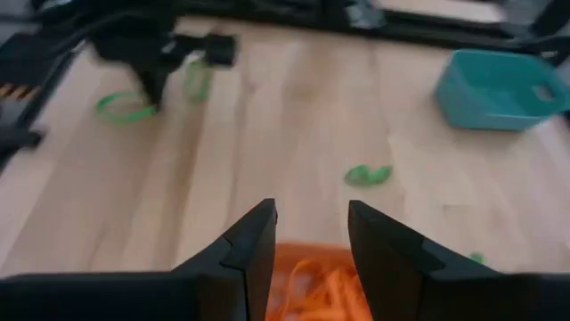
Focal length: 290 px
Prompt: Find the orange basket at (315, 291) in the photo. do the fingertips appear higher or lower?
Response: higher

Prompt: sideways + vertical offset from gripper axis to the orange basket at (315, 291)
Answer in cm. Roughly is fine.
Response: 1 to the right, then 13 down

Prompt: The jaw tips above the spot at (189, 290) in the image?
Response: yes

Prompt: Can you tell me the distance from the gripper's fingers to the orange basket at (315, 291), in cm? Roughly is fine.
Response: 15

